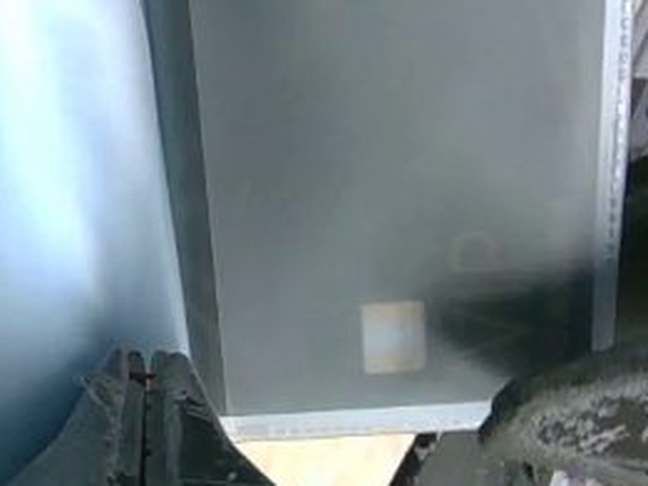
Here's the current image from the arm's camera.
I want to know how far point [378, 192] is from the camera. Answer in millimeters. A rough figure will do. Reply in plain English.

Point [378, 192] sits 142 mm from the camera.

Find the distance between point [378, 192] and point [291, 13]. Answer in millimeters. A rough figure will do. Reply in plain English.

The distance of point [378, 192] from point [291, 13] is about 26 mm.

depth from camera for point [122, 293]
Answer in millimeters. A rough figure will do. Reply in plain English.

By my estimate, point [122, 293] is 135 mm from the camera.

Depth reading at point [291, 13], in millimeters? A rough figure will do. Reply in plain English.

Along the camera's viewing axis, point [291, 13] is 133 mm out.

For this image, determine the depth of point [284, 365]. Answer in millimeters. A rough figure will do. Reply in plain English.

The z-distance from the camera to point [284, 365] is 153 mm.

